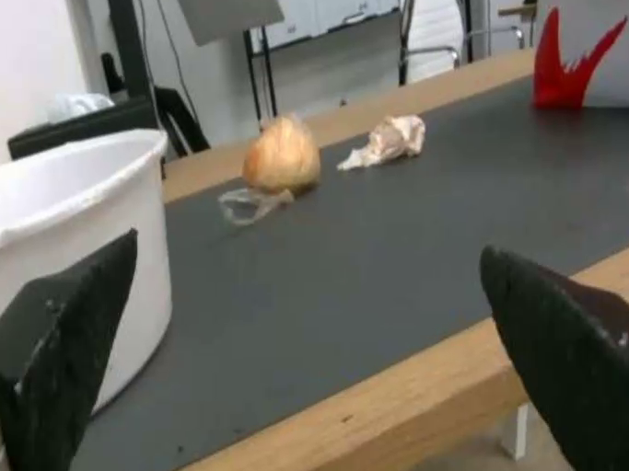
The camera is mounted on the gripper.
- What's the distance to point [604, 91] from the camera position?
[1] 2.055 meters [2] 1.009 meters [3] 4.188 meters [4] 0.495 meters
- [4] 0.495 meters
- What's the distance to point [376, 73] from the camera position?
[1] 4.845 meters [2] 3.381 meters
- [2] 3.381 meters
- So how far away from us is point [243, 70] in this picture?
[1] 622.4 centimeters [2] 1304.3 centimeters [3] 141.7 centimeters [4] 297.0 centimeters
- [4] 297.0 centimeters
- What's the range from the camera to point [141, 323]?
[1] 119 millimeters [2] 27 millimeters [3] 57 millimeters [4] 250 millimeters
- [4] 250 millimeters
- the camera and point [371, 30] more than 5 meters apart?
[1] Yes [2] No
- [2] No
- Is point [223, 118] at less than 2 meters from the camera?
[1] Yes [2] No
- [2] No
